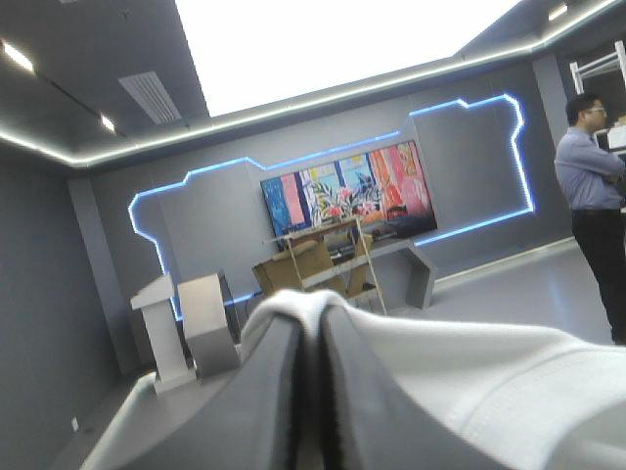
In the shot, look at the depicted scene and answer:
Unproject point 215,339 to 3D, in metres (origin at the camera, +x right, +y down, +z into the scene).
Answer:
(-0.978, 1.341, 5.067)

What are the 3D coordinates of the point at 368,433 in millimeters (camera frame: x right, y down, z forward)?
(8, 30, 67)

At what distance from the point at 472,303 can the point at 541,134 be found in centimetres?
296.5

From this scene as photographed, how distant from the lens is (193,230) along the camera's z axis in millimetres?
6011

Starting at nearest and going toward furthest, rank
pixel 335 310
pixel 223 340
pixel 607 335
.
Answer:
pixel 335 310 → pixel 607 335 → pixel 223 340

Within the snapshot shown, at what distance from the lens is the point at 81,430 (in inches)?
176.13

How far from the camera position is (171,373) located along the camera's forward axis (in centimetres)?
528.1

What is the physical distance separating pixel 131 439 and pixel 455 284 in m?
3.823

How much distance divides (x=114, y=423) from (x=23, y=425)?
1.176 m

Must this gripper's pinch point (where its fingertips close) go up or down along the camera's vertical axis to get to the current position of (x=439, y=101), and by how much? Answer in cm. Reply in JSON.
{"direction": "up", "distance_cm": 152.7}

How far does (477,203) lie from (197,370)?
404.3 cm

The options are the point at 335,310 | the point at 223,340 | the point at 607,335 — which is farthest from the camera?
the point at 223,340

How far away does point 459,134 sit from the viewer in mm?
6551

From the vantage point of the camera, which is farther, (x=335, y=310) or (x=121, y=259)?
(x=121, y=259)

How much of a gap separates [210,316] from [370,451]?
529.1 centimetres

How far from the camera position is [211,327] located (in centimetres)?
505.9

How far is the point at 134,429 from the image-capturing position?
4289 mm

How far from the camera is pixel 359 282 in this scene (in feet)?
16.115

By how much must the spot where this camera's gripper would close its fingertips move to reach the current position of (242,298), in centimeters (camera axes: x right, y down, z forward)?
(-80.6, 101.1, 566.1)

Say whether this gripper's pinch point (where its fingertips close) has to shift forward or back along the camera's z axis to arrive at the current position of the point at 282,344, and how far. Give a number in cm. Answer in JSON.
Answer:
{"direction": "back", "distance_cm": 2.6}

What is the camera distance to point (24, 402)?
11.786 ft

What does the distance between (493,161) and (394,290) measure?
2305mm

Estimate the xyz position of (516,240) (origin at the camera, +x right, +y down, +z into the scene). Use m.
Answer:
(2.692, 0.382, 6.318)

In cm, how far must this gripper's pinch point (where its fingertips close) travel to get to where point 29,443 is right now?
426.1

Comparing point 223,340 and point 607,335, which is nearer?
point 607,335

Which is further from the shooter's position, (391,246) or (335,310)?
(391,246)

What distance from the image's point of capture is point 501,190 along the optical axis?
21.157 feet
